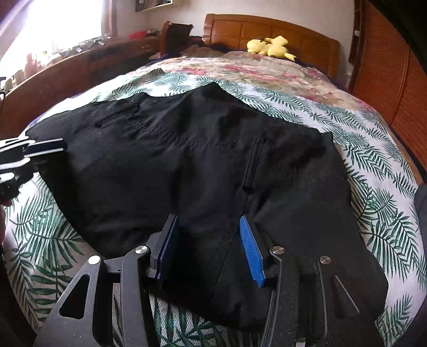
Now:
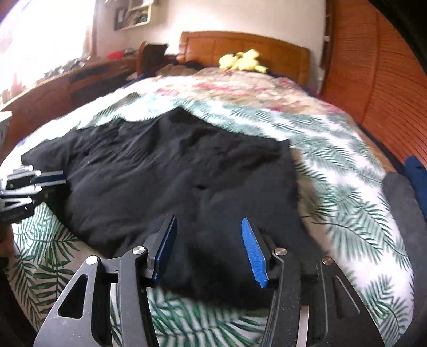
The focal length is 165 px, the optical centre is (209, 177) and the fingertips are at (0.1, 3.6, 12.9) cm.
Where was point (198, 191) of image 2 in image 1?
[245, 188]
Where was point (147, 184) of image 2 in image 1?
[179, 173]
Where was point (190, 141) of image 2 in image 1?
[227, 121]
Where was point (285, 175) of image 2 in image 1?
[337, 173]
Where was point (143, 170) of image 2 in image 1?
[173, 154]
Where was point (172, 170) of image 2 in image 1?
[210, 157]
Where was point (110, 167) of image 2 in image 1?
[130, 147]
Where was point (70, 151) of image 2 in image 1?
[79, 122]
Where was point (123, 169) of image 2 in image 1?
[147, 150]
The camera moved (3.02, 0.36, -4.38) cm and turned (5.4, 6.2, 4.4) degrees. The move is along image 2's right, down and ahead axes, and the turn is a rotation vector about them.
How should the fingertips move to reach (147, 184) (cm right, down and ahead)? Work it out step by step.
In image 1: (179, 173)
Lens distortion: too large to triangulate
Depth by eye: about 18.2 cm
Right of the camera: about -7.2 cm
Down from the camera: about 0.8 cm
From the fingertips = (right, down, depth) - fingertips = (-7.2, 0.8, 18.2) - (0.1, 3.6, 12.9) = (-7.3, -2.8, 5.3) cm
Between the fingers? no
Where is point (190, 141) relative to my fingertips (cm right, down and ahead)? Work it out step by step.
In image 1: (227, 121)
Lens distortion: too large to triangulate
Depth by eye: about 26.3 cm
Right of the camera: about -3.1 cm
Down from the camera: about -5.9 cm
From the fingertips = (right, down, depth) - fingertips = (-3.1, -5.9, 26.3) - (0.1, 3.6, 12.9) = (-3.2, -9.5, 13.4) cm
Between the fingers? no
